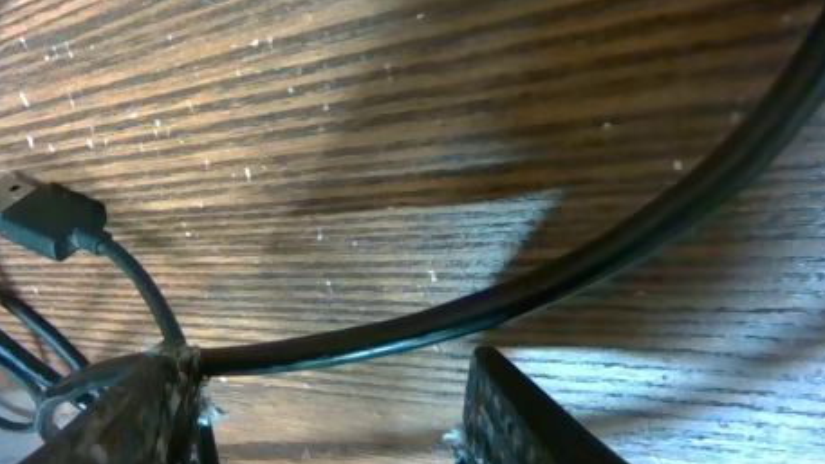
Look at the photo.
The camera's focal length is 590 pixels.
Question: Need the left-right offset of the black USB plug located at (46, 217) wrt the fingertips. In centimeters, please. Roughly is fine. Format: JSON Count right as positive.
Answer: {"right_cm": -7}

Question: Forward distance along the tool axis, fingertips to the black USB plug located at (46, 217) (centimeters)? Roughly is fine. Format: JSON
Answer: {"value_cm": 4}

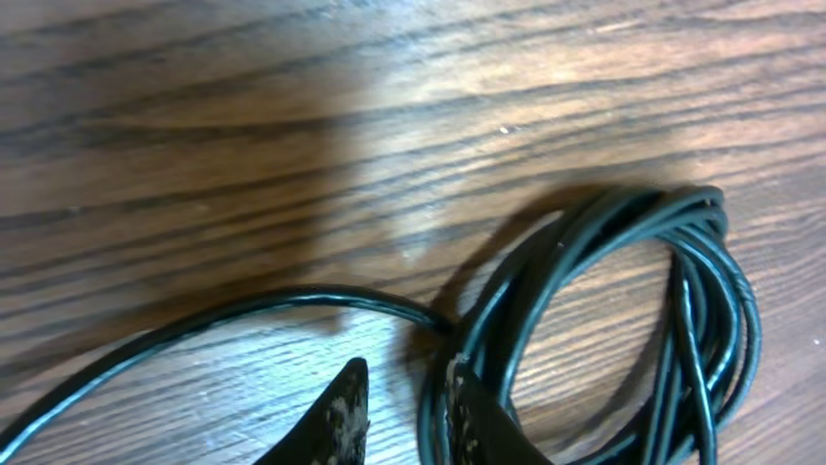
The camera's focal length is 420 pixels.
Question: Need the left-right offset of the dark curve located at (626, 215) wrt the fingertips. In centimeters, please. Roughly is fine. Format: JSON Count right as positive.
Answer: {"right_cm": 6}

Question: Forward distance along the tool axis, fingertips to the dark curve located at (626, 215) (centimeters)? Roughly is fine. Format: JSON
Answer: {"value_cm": 3}

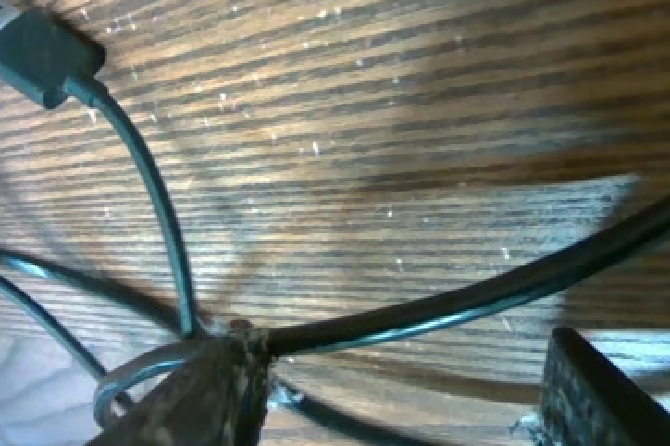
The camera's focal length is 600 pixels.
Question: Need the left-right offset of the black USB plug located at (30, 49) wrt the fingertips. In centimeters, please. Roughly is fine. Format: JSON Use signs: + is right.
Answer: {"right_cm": -8}

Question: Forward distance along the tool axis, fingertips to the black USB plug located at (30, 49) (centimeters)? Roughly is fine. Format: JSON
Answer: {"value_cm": 5}

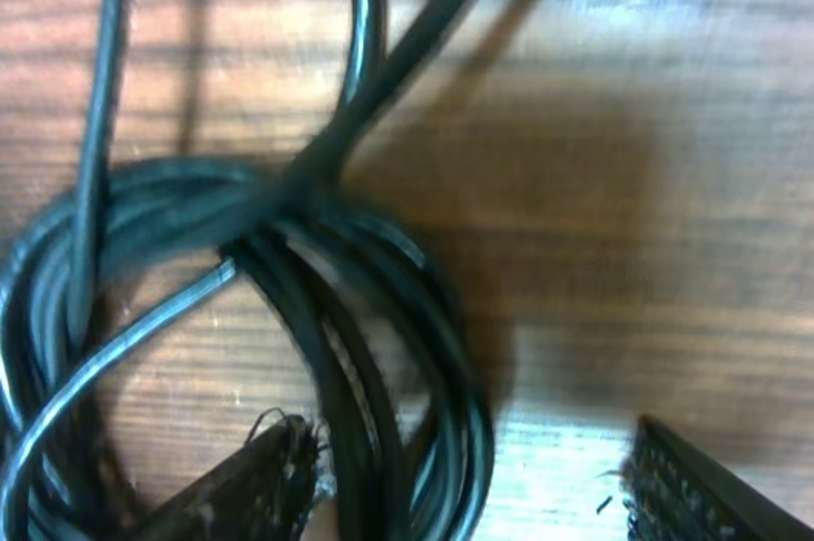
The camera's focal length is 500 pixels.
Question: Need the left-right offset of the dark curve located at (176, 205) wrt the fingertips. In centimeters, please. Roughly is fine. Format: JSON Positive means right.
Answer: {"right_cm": -6}

